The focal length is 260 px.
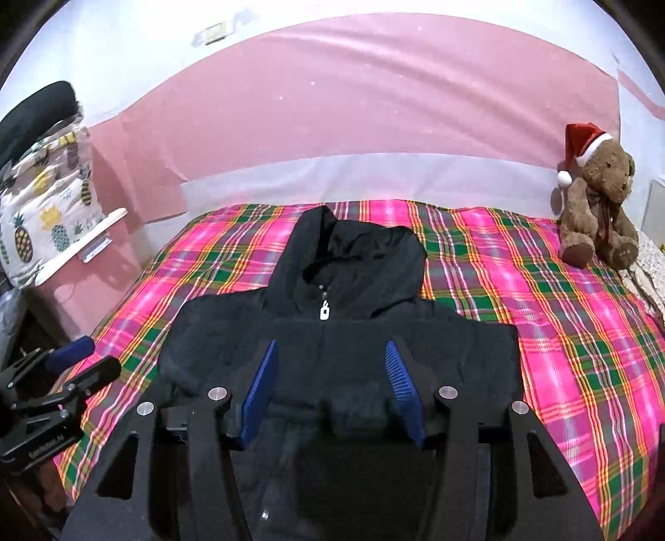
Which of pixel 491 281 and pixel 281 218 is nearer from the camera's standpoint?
pixel 491 281

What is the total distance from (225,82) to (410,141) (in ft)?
2.036

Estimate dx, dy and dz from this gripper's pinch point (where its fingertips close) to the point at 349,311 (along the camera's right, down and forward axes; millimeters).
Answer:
(27, 11, 254)

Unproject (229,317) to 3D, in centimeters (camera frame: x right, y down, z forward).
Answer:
(-16.2, 6.1, 38.2)

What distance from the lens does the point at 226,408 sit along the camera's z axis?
0.067 meters

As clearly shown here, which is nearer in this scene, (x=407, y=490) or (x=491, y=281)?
(x=407, y=490)

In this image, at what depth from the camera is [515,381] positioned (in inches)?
9.21

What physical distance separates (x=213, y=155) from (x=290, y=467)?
36.27 inches

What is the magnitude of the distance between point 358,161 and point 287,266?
0.445 metres

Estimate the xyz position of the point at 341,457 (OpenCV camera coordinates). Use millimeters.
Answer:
(10, 182, 215)

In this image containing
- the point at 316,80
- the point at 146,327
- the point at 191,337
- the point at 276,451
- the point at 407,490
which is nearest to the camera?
the point at 407,490

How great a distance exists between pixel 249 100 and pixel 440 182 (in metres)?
0.643

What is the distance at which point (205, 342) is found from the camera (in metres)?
0.342

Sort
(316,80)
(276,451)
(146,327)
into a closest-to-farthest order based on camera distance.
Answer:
(276,451)
(146,327)
(316,80)

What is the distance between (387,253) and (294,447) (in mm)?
321

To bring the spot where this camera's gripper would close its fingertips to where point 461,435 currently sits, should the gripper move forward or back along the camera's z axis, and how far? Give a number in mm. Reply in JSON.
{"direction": "back", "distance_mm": 76}

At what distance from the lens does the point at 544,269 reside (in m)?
0.456

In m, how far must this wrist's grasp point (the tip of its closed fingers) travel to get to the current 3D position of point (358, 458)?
0.168

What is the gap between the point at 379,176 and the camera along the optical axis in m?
0.712

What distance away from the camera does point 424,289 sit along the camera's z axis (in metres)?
0.461

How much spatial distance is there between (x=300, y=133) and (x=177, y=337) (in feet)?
2.110

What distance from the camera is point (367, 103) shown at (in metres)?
0.584

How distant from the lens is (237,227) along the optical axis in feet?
2.340

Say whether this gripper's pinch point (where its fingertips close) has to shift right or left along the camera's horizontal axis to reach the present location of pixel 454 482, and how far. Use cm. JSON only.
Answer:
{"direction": "right", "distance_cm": 2.7}

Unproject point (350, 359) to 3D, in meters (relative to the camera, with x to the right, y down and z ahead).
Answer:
(0.023, 0.094, 0.290)

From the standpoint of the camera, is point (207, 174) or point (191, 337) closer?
point (191, 337)

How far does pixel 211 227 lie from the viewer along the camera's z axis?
72.7 centimetres
